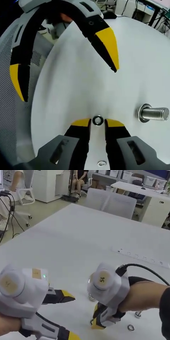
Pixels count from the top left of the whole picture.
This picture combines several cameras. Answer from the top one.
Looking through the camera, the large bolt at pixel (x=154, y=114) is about 0.064 metres away.
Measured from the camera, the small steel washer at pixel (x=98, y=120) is 0.117 metres away.
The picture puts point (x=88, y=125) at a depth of 0.086 metres.
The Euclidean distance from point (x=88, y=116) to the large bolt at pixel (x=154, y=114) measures 0.107 metres.
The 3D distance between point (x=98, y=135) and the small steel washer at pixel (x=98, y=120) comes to 0.029 metres.
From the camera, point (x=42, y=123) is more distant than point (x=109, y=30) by 0.068 metres.
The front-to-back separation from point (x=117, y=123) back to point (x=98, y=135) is 0.030 metres.
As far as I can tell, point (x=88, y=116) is 0.122 metres from the camera.
